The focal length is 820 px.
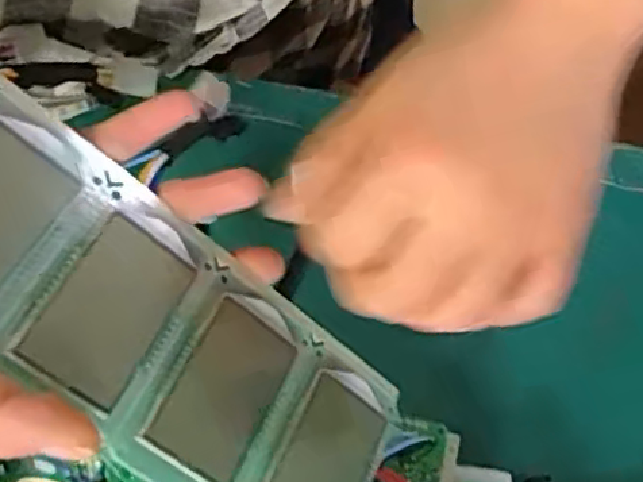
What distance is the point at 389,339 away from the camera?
39.5 centimetres

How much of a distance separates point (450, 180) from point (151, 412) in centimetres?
12.4

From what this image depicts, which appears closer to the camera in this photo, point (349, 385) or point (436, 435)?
point (349, 385)

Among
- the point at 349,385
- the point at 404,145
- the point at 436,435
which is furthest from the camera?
the point at 436,435

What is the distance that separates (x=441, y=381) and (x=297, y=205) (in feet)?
0.507

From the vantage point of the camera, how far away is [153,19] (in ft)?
1.246

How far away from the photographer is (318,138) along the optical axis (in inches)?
10.64

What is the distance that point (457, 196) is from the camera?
0.247m

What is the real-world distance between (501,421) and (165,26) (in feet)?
0.801

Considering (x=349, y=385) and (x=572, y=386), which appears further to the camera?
(x=572, y=386)

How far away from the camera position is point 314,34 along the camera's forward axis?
1.772ft

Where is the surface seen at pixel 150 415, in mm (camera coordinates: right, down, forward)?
(-55, 56, 279)

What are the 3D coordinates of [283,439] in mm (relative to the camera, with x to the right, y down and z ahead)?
(-13, 71, 304)

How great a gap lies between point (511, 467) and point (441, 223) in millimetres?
184

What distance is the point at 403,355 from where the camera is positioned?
0.393 meters

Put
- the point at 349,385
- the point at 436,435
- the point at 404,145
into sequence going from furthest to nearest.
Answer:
1. the point at 436,435
2. the point at 349,385
3. the point at 404,145

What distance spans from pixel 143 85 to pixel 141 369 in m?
0.159

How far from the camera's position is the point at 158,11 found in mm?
377

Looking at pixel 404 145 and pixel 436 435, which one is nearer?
pixel 404 145

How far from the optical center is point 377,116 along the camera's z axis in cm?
25.9

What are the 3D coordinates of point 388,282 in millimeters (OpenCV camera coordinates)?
(22, 13, 264)

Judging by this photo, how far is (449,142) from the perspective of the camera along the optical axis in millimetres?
244

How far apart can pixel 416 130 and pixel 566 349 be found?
7.69 inches
